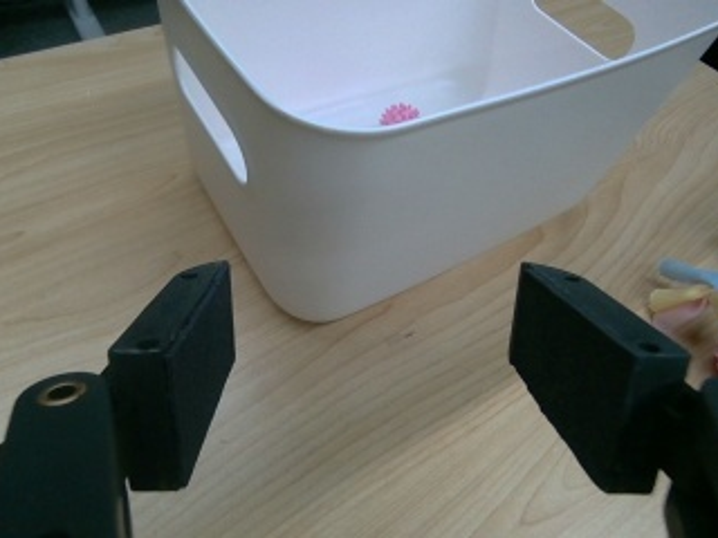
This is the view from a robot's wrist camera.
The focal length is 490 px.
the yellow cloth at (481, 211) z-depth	Not found
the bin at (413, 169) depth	179 millimetres
